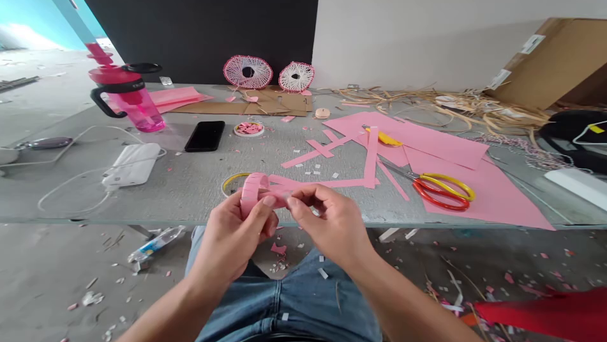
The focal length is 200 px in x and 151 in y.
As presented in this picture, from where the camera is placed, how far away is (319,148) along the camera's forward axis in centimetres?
53.0

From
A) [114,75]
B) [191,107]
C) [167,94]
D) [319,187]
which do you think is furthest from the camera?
[167,94]

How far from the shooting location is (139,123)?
54.0 cm

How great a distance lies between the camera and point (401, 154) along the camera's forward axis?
535 mm

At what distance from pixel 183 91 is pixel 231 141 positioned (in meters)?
0.49

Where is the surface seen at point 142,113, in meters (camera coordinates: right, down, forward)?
(-0.452, -0.214, 0.531)

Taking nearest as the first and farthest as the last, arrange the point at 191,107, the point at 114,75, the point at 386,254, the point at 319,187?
1. the point at 319,187
2. the point at 114,75
3. the point at 191,107
4. the point at 386,254

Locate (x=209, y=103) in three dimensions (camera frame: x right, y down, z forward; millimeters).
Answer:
(-355, -338, 712)

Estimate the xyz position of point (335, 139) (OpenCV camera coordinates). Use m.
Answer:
(0.092, -0.118, 0.568)

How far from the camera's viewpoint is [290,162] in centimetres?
48.4

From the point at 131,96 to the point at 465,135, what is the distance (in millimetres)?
973

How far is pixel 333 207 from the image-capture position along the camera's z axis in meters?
0.23

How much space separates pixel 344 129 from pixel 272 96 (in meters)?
0.38

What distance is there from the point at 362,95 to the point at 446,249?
1.22m

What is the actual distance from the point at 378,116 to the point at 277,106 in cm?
36.7

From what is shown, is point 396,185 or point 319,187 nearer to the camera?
point 319,187

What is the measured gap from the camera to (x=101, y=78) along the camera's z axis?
0.40 metres

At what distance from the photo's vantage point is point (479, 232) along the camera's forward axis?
4.448ft

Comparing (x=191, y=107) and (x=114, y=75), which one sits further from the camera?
(x=191, y=107)

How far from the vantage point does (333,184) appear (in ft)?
1.43

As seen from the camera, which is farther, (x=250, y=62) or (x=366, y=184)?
(x=250, y=62)

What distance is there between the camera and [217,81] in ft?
3.91

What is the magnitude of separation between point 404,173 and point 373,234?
939 mm
